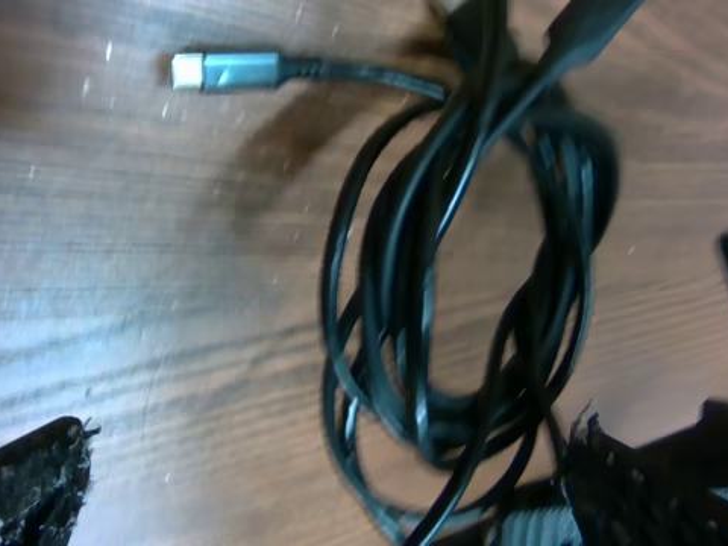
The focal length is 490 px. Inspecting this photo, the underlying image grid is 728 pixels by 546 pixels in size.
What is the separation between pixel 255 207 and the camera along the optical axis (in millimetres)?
163

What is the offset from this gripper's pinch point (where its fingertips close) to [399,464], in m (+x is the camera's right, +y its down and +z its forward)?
(0.027, 0.076, 0.188)

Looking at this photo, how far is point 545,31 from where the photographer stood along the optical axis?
0.19 meters

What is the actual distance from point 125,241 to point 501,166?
15.0 cm

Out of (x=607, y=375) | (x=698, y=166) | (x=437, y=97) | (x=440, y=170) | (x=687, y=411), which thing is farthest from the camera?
(x=687, y=411)

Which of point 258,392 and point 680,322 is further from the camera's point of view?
point 680,322

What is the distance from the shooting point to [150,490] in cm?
20.0

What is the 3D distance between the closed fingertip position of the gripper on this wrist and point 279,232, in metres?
0.09

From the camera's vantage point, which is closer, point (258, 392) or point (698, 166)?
point (258, 392)

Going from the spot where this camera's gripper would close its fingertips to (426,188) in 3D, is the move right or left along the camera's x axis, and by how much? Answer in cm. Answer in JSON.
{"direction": "right", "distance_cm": 2.4}

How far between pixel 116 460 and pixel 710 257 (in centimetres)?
38.5

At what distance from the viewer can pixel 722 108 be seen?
27.3cm

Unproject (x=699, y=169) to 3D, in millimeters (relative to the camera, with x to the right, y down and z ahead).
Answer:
(191, -59, 291)

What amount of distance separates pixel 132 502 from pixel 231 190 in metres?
0.14

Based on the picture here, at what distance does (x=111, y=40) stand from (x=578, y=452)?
142mm

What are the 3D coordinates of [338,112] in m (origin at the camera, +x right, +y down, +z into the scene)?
(-0.009, -0.053, 0.163)

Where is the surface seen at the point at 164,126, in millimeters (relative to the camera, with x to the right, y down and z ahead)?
(-57, -42, 137)

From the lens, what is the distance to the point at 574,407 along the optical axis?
0.36 m

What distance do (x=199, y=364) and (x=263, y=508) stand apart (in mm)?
103

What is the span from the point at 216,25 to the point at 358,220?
0.08 metres

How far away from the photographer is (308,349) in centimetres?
20.6

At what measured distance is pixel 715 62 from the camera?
0.25 meters

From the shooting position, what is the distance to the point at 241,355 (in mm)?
190

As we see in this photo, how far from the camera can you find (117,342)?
6.32 inches

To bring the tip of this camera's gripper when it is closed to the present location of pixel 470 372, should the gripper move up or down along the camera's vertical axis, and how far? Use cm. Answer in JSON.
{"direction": "down", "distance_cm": 2.1}

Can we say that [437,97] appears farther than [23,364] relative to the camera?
Yes

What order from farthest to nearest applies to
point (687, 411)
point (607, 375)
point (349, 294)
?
point (687, 411)
point (607, 375)
point (349, 294)
